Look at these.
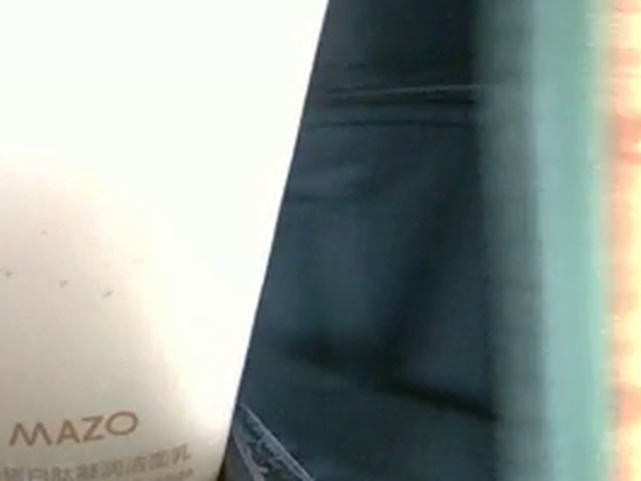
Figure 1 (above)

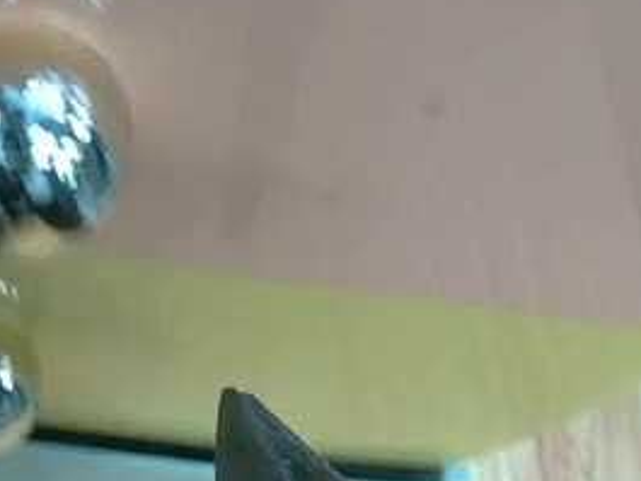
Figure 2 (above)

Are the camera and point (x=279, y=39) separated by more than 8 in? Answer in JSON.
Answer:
{"answer": false}
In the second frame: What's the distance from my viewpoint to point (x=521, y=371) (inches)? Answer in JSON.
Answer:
{"answer_in": 6.9}
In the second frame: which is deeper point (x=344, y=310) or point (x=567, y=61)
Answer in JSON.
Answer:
{"answer": "point (x=344, y=310)"}
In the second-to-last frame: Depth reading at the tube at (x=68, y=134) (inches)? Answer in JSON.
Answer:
{"answer_in": 3.1}
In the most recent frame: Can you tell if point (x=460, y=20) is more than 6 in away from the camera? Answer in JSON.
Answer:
{"answer": false}
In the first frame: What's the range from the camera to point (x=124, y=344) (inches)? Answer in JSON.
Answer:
{"answer_in": 3.7}
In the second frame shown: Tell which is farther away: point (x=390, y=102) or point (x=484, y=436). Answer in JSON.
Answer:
{"answer": "point (x=484, y=436)"}
